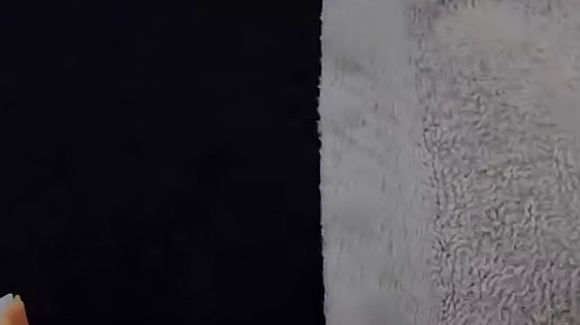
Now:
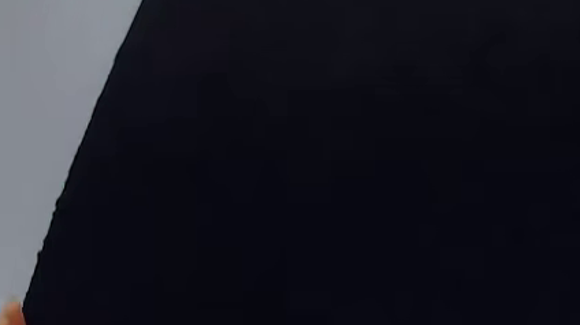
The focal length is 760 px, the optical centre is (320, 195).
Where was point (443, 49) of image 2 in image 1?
out of view
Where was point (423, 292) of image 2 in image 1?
[145, 165]
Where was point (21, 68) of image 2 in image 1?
out of view
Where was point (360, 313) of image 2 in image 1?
[18, 209]
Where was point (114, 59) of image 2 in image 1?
out of view
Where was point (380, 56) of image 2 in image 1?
out of view
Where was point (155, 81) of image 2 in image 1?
out of view
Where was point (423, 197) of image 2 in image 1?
out of view
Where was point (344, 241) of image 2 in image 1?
[11, 47]
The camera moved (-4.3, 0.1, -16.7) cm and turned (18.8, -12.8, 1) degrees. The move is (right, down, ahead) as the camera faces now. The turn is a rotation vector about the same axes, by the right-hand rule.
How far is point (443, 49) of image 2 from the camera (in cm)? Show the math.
Match in image 1: out of view, so can't triangulate
Estimated depth ~ 41.3 cm
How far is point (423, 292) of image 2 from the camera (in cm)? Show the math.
Match in image 1: (145, 165)
Lens distortion: small
Corrected for the turn = (145, 165) rotated by (-18.8, 12.8, -1) degrees = (317, 421)
Parallax in y = 421 - 292 = 129 px
Pixels from centre = 421 - 195 = 226 px
Depth = (focal length * move down - pixels from centre * move ahead) / parallax = (760 * 0.1 - 226 * (-16.7)) / 129 = (76 - (-3774.2)) / 129 = 3850.2 / 129 = 29.8 cm
